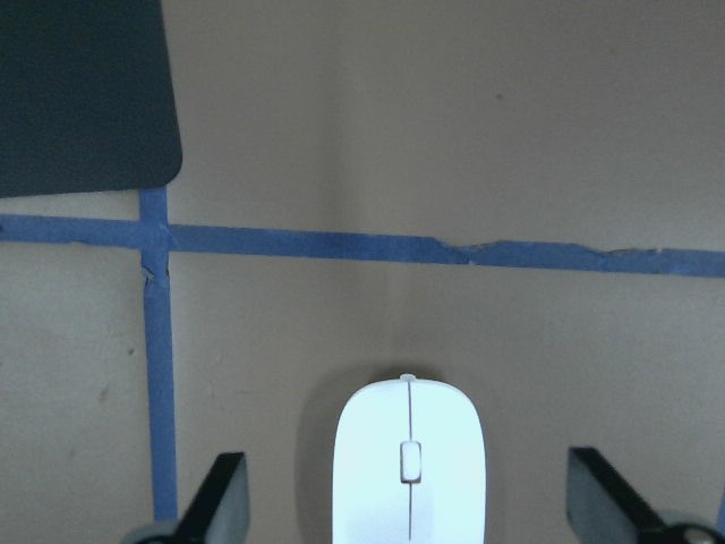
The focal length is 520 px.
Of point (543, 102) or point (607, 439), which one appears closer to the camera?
point (543, 102)

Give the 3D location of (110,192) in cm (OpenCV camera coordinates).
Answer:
(-9.2, -2.7, 18.6)

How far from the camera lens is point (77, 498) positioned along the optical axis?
216 mm

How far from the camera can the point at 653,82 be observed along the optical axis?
0.181m

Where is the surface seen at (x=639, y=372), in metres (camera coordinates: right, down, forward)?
(0.107, 0.041, 0.206)

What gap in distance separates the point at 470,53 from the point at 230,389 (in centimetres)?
15.2

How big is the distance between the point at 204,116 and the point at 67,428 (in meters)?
0.136

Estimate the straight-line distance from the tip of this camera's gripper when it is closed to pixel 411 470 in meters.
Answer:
0.033

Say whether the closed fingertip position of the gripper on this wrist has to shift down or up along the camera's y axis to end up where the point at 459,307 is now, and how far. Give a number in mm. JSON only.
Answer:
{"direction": "up", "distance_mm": 45}

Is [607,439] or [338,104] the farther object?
[607,439]

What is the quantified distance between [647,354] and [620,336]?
0.046ft

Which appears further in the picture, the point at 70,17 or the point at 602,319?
the point at 602,319

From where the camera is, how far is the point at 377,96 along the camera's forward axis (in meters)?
0.180

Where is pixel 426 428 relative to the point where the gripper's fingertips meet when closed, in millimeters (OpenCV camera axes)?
(10, -1, 31)

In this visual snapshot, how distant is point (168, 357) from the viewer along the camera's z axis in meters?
0.202

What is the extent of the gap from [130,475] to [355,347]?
10.8 cm

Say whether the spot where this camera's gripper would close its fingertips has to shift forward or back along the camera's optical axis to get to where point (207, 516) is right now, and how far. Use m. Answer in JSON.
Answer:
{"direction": "back", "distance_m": 0.047}

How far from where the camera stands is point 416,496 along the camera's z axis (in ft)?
0.627

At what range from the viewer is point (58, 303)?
19.6 centimetres

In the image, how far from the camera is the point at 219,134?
0.182m

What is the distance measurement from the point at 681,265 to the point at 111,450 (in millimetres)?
234

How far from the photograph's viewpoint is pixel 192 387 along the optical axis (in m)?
0.205

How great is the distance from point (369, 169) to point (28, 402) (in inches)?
6.37

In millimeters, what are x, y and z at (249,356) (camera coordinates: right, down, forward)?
(-46, 34, 202)

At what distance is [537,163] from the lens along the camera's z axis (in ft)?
0.612
